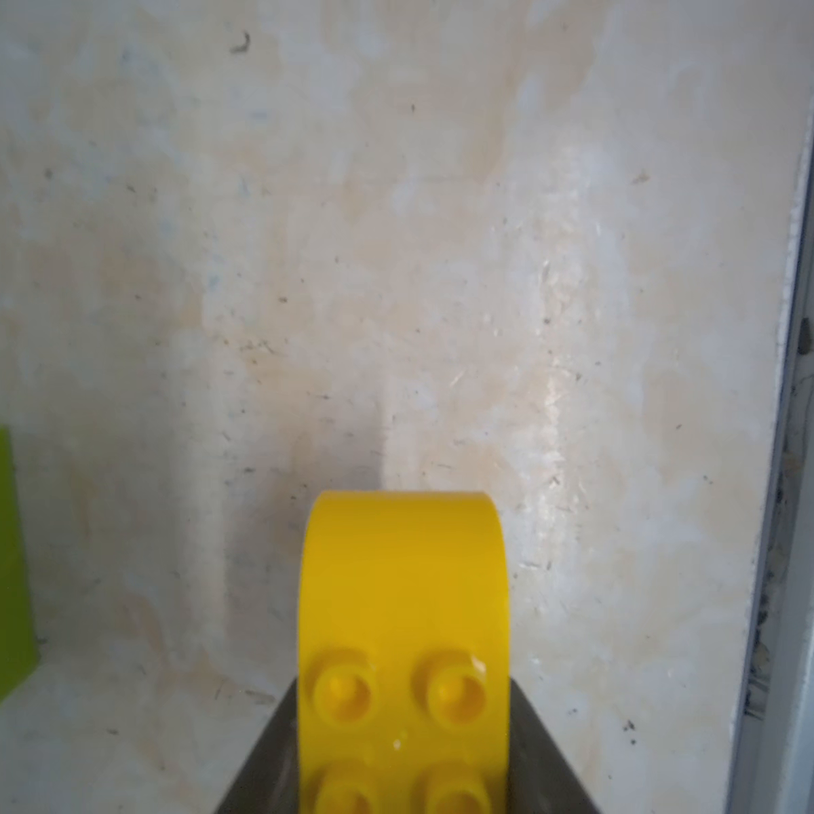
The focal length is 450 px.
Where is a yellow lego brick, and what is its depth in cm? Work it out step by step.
Position in the image: (404, 623)
Edge pixels: (299, 653), (508, 653)
Apparent span = 508 - 299 = 209 px
Physical span ≈ 2.9 cm
Depth = focal length · physical span / apparent span = 450 · 2.9 / 209 = 6.2 cm
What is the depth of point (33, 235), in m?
0.103
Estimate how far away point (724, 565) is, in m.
0.132
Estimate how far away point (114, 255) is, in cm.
10.5
